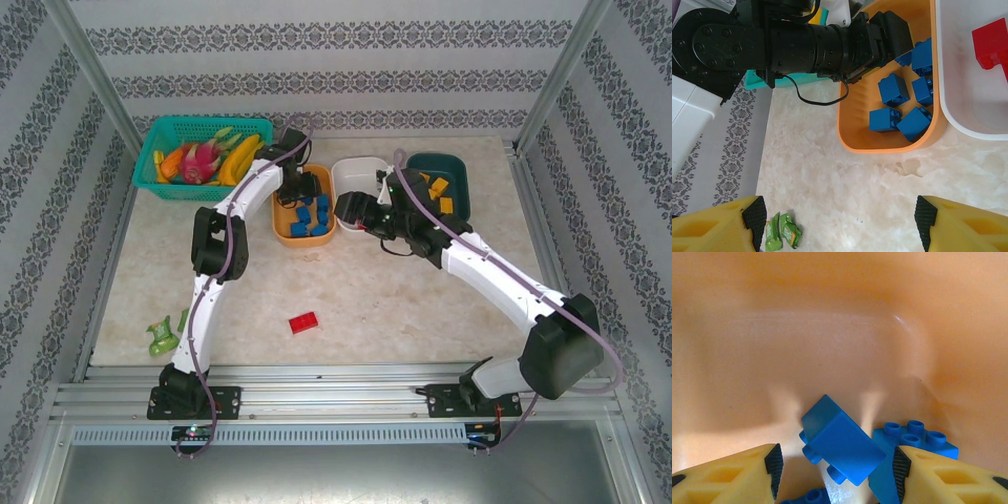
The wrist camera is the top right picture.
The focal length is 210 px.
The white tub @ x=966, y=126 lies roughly 18 centimeters from the fingertips.
